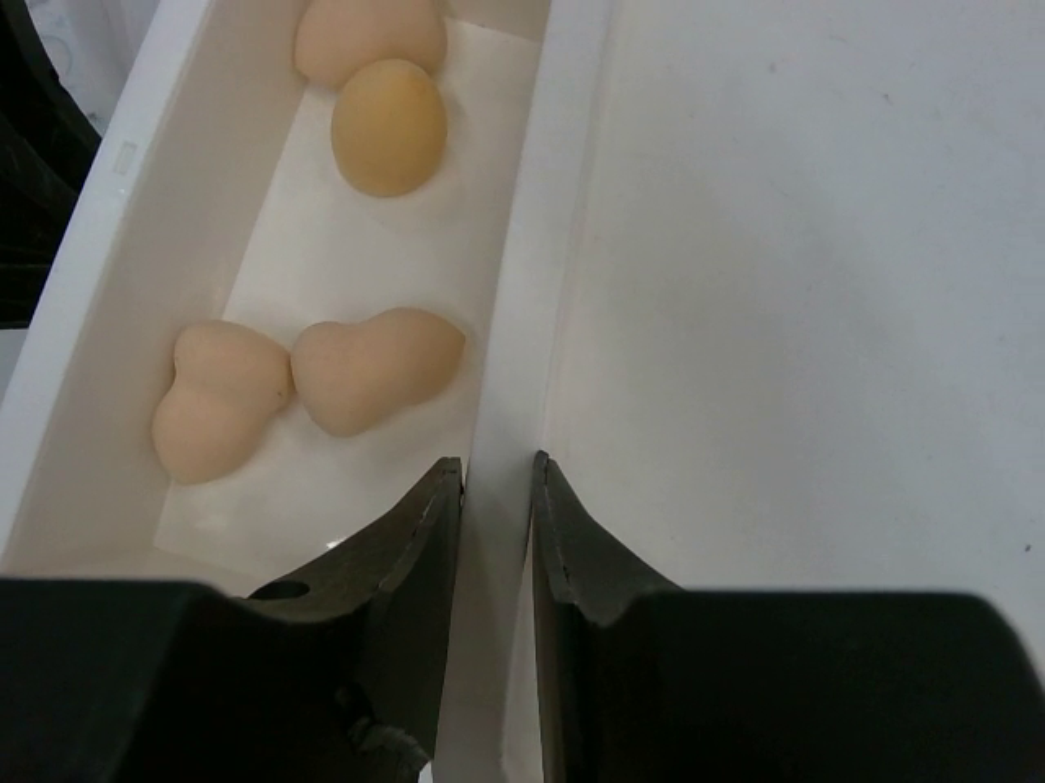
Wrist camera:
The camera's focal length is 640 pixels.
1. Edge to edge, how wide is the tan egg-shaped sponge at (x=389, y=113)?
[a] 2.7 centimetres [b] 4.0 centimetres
b
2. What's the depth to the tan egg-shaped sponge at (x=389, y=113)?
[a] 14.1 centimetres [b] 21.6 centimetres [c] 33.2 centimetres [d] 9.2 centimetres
b
